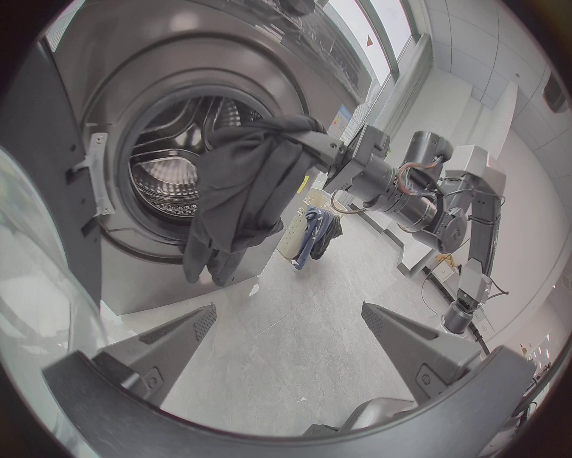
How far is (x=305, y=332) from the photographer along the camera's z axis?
0.576m

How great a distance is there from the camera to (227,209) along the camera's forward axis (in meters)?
0.176

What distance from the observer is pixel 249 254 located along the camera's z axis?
20.11 inches

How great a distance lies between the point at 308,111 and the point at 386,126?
6.615 ft

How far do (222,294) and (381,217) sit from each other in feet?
7.671

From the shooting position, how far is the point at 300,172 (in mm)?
167

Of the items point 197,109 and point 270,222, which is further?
point 197,109

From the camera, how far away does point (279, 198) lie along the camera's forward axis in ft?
0.603

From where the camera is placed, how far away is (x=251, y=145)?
0.150m

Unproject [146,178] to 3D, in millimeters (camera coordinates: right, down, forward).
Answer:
(-436, -158, 368)

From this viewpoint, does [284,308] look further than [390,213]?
Yes

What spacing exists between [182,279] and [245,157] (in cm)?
40.4

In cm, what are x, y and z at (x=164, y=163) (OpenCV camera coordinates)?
(-39.0, -20.9, 39.4)

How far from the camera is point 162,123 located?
0.309 meters

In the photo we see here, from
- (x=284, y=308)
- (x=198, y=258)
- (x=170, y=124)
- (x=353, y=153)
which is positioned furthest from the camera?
(x=284, y=308)

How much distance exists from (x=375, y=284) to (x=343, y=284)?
390 mm

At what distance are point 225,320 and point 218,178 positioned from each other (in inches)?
21.05

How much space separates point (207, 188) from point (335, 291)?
89.0cm

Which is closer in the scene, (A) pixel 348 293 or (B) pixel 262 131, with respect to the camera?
(B) pixel 262 131

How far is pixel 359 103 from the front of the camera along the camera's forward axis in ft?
0.993

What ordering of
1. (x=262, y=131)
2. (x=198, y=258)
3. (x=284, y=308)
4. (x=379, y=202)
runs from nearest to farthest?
(x=262, y=131), (x=379, y=202), (x=198, y=258), (x=284, y=308)

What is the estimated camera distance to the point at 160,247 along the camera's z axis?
0.899 ft

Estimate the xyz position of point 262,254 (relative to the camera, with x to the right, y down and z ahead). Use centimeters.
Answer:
(-8.7, 9.7, 57.0)
